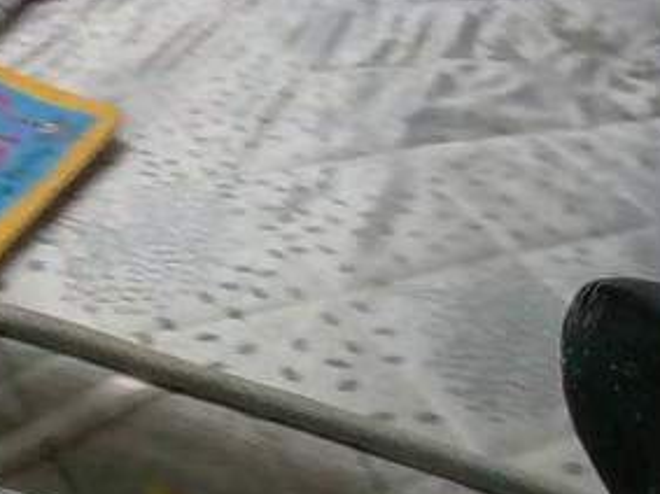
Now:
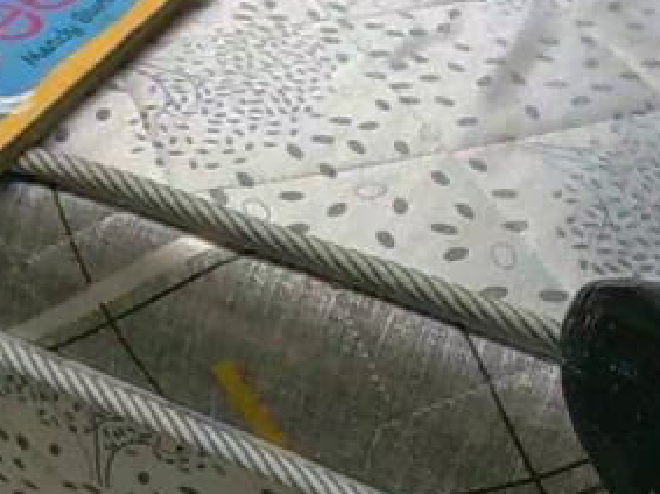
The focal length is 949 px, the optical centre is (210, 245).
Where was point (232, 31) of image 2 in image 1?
[140, 187]
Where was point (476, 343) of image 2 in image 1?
[372, 461]
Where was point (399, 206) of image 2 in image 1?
[298, 344]
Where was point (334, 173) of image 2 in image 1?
[241, 316]
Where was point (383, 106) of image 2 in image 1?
[277, 255]
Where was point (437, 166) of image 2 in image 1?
[326, 309]
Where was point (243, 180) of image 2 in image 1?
[164, 324]
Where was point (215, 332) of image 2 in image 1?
[147, 459]
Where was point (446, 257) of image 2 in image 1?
[340, 388]
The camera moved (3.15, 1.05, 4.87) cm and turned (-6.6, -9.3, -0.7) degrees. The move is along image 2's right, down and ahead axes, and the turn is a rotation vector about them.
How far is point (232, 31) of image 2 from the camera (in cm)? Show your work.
Same point in image 1: (140, 187)
Lens distortion: small
Corrected for the turn = (140, 187) rotated by (6.6, 9.3, 0.7) degrees = (296, 76)
Shift in x = 296 - 232 = 64 px
Pixels from centre = 296 - 210 = 86 px
Depth = (focal length * move right - pixels from centre * move ahead) / shift = (949 * 3.15 - 86 * 4.87) / 64 = (2989.35 - 418.82) / 64 = 2570.53 / 64 = 40.2 cm
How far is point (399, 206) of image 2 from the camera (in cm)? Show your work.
Same point in image 1: (298, 344)
Lens distortion: small
Corrected for the turn = (298, 344) rotated by (6.6, 9.3, 0.7) degrees = (456, 237)
Shift in x = 456 - 399 = 57 px
Pixels from centre = 456 - 210 = 246 px
Depth = (focal length * move right - pixels from centre * move ahead) / shift = (949 * 3.15 - 246 * 4.87) / 57 = (2989.35 - 1198.02) / 57 = 1791.33 / 57 = 31.4 cm
